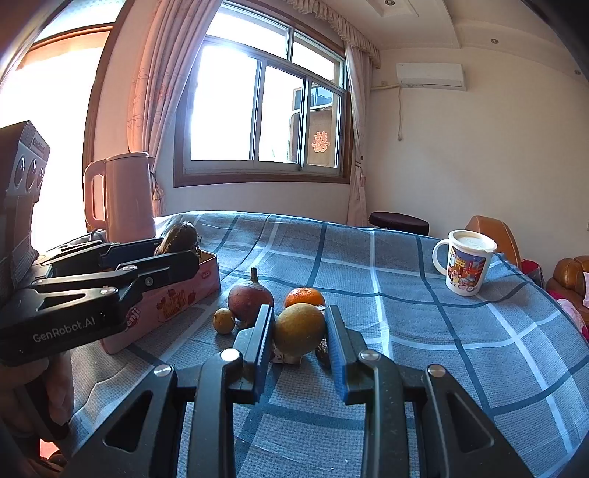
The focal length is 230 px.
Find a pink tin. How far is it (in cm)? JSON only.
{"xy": [173, 299], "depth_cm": 23.6}
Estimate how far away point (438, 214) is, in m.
2.02
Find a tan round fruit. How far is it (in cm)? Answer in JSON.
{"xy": [299, 331], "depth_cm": 10.3}
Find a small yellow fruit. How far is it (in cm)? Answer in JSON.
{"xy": [224, 321], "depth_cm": 21.6}
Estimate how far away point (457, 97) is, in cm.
147.6
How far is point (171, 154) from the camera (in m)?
1.02
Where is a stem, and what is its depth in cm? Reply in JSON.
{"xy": [254, 275], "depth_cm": 25.7}
